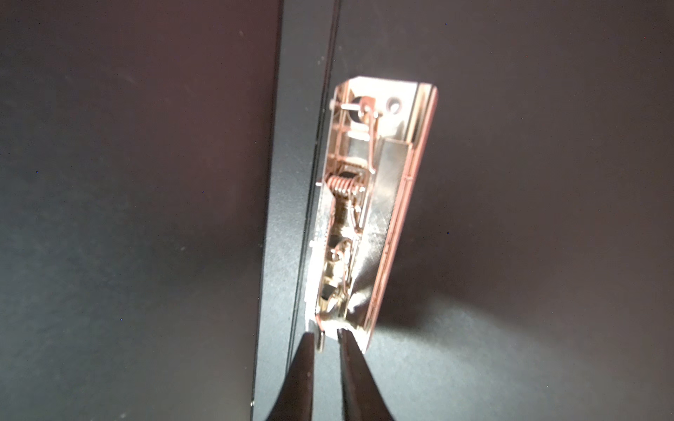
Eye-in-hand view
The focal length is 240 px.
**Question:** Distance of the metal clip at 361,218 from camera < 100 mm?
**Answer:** Yes.

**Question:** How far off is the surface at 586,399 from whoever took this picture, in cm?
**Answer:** From the viewpoint of this photo, the surface at 586,399 is 7.8 cm away.

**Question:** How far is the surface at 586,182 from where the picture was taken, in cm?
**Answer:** The surface at 586,182 is at a depth of 6.4 cm.

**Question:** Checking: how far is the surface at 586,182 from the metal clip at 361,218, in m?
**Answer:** As the crow flies, the surface at 586,182 to the metal clip at 361,218 is 0.062 m.

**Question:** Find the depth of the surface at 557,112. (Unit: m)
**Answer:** The depth of the surface at 557,112 is 0.063 m.

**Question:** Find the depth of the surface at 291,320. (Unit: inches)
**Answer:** From the viewpoint of this photo, the surface at 291,320 is 4.5 in away.

